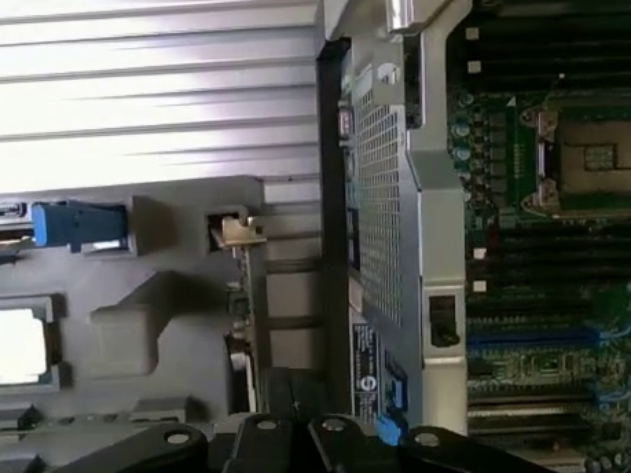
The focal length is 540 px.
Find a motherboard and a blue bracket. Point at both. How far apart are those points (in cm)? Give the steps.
Motherboard: at (567, 105), depth ≈ 34.8 cm
Blue bracket: at (72, 224), depth ≈ 23.4 cm
Difference in the image plane ≈ 29.5 cm
Depth difference = 34.8 - 23.4 = 11.4 cm
Total distance = √(difference in the image plane² + depth difference²) = √(29.5² + 11.4²) = 31.6 cm
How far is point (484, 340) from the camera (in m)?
0.357
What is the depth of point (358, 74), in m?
0.296
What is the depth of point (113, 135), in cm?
36.7
